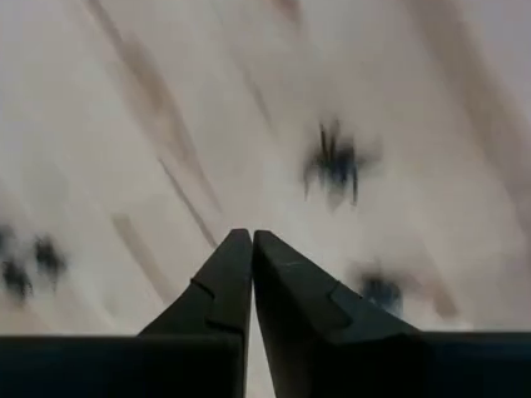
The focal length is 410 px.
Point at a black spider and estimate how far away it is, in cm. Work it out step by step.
Pixel: (51, 263)
Endpoints: (35, 240), (60, 275)
Apparent size = √((60 − 35)² + (275 − 240)²) = 43 px
Physical size ≈ 2.4 cm
Distance from the camera = focal length × physical size ÷ apparent size = 410 × 2.4 ÷ 43 = 22.9 cm
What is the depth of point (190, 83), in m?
0.175
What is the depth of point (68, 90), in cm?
19.3
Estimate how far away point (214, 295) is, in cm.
7.0
